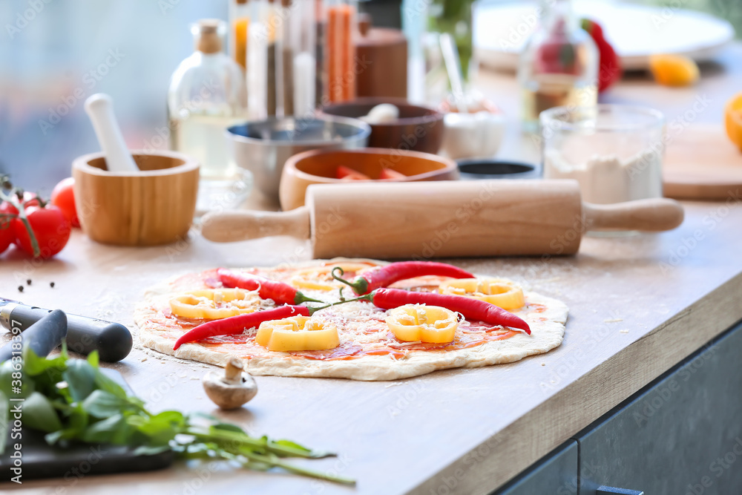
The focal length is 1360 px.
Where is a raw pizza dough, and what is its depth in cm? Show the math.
Position in the image: (354, 338)
Edge pixels: (137, 323), (559, 341)
Size in the image = √((559 − 137)² + (341 − 323)²) = 422 px
True size ≈ 30.1 cm
Depth = focal length × true size ÷ size in the image = 1360 × 30.1 ÷ 422 = 97.0 cm
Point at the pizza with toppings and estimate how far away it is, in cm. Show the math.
Position in the image: (349, 318)
Edge pixels: (135, 318), (565, 320)
Size in the image = √((565 − 135)² + (320 − 318)²) = 430 px
True size ≈ 31.7 cm
Depth = focal length × true size ÷ size in the image = 1360 × 31.7 ÷ 430 = 100.3 cm
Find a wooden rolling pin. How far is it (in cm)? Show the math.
Position in the image: (447, 217)
Edge pixels: (205, 225), (680, 214)
Size in the image = √((680 − 205)² + (225 − 214)²) = 475 px
True size ≈ 40.7 cm
Depth = focal length × true size ÷ size in the image = 1360 × 40.7 ÷ 475 = 116.5 cm
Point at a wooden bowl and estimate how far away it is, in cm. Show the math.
Position in the image: (360, 162)
Edge pixels: (281, 177), (453, 161)
Size in the image = √((453 − 281)² + (177 − 161)²) = 173 px
True size ≈ 16.6 cm
Depth = focal length × true size ÷ size in the image = 1360 × 16.6 ÷ 173 = 130.5 cm
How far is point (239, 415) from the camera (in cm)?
87.9
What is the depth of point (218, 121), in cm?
141.1
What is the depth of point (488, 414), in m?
0.89
